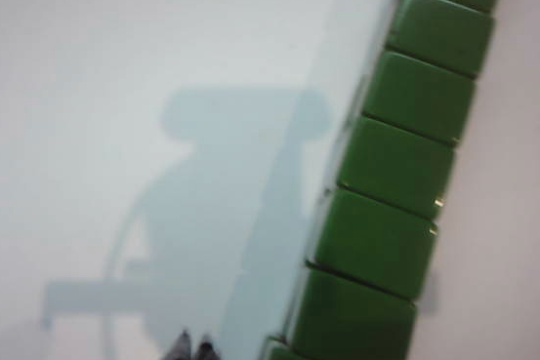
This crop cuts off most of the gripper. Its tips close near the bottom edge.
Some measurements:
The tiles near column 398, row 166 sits 5.0 in from the gripper's fingertips.
